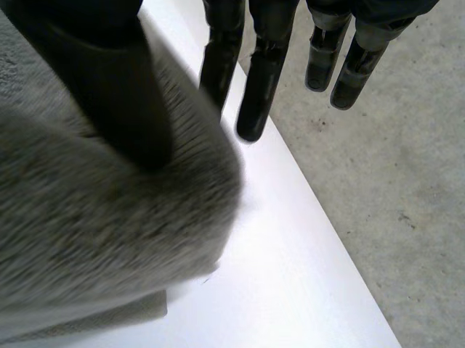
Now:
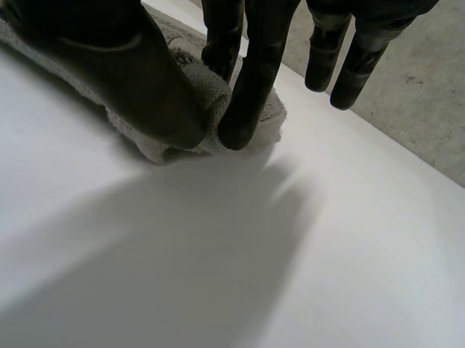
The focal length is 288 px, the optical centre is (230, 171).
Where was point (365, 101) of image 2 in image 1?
[347, 217]
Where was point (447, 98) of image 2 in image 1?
[433, 258]
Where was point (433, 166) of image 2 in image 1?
[389, 322]
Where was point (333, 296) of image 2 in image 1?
out of view
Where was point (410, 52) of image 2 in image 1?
[415, 189]
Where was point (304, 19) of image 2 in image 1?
[320, 97]
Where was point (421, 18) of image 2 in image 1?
[441, 160]
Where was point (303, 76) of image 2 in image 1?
[294, 156]
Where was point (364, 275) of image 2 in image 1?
out of view
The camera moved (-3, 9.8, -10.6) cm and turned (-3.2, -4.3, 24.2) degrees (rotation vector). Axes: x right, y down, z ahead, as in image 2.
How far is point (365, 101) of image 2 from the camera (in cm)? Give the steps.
Match in image 1: (347, 217)
Lens distortion: small
With the camera's turn undone = (347, 217) rotated by (3.2, 4.3, -24.2) degrees = (378, 144)
Shift in y = 144 - 101 = 43 px
Pixels from centre = 144 - 171 = -27 px
Depth = (focal length * move down - pixels from centre * move ahead) / shift = (288 * 9.8 - (-27) * (-10.6)) / 43 = (2822.4 - 286.2) / 43 = 2536.2 / 43 = 59.0 cm
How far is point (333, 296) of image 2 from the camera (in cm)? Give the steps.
Match in image 1: out of view, so can't triangulate
Depth by eye ~ 19.6 cm
